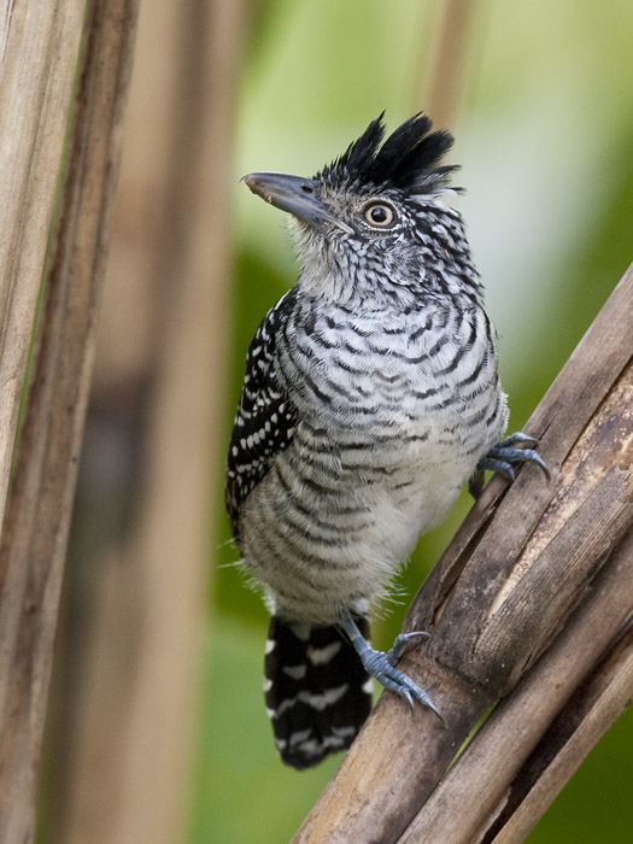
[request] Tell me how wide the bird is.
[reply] 64 millimeters
